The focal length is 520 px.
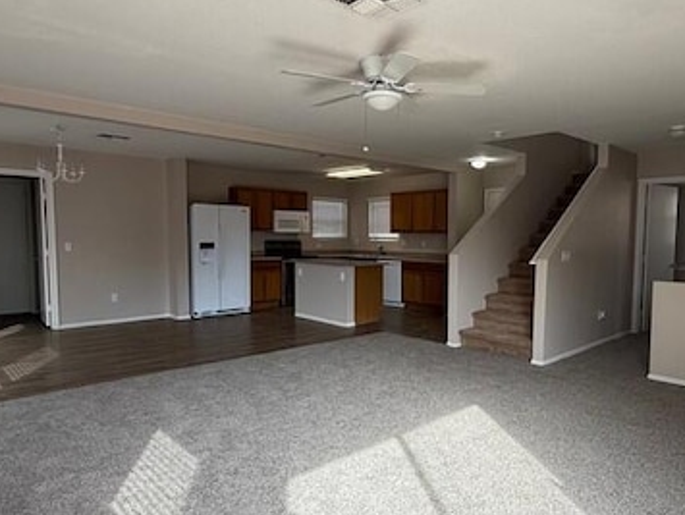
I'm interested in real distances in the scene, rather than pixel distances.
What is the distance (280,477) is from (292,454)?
12.4 inches

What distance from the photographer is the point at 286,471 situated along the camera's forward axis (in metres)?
3.07

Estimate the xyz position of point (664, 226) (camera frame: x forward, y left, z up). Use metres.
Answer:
(6.93, -4.72, 0.46)

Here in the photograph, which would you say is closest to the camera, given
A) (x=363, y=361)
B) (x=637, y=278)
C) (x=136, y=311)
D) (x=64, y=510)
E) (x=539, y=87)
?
(x=64, y=510)

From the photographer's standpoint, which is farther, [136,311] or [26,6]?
[136,311]

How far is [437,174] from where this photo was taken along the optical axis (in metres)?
9.27

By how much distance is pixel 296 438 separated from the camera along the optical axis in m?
3.57

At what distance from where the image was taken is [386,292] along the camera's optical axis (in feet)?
32.8

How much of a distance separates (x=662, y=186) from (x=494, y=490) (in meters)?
5.92

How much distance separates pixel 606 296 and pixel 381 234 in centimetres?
508

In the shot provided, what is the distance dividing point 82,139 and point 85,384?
11.4ft

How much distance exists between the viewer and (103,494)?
2921mm

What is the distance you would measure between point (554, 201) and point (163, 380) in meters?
5.82

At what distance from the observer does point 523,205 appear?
7027 millimetres

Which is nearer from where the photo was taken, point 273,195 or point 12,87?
point 12,87

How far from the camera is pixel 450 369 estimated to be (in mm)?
5179

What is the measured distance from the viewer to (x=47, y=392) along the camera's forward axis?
4.83m

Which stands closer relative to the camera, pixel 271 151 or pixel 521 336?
pixel 521 336

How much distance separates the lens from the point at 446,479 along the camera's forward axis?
286cm

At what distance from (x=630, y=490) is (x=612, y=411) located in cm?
134

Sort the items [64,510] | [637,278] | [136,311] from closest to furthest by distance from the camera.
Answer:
[64,510], [637,278], [136,311]

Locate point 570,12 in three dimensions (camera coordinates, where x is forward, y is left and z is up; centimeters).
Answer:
(256, -119, 127)

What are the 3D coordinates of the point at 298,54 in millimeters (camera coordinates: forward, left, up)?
(3452, 253, 1303)
